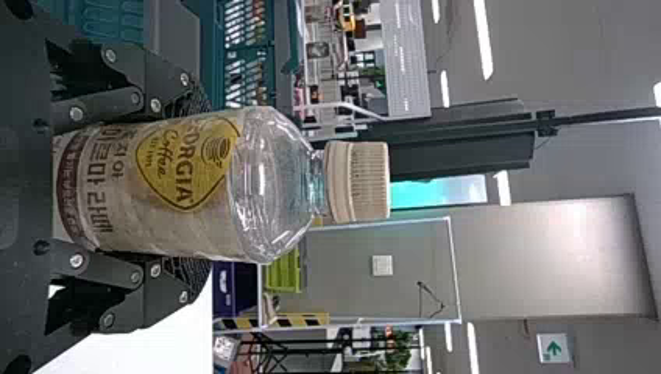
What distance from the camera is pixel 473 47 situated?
4.922 meters

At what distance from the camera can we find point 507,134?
1.481 metres

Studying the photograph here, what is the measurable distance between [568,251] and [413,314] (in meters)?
1.010

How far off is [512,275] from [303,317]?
1.319m

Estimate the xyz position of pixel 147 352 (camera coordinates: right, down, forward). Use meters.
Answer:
(-0.296, 0.263, 0.527)

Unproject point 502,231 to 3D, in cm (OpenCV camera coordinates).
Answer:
(104.3, 28.6, 210.3)

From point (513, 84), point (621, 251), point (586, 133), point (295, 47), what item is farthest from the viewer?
point (513, 84)

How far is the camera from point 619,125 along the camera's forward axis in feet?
7.036

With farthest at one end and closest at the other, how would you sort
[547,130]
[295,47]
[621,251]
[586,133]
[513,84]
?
[513,84] → [586,133] → [621,251] → [547,130] → [295,47]

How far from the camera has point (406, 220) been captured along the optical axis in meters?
2.123

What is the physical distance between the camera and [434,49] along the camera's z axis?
6904 mm

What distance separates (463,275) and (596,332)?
1285 millimetres

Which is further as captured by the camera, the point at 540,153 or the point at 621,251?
the point at 540,153

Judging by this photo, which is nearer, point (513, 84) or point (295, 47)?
point (295, 47)

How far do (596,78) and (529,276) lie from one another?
1518 millimetres

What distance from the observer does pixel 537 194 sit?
10.203 ft

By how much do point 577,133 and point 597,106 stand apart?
0.256 m

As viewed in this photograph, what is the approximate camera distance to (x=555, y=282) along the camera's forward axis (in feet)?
6.635

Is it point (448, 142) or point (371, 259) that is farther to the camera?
point (371, 259)

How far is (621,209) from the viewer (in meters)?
2.038

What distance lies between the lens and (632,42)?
2.079 m

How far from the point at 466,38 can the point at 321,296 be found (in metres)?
4.718

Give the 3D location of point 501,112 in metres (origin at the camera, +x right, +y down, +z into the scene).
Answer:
(0.753, -0.331, 1.532)
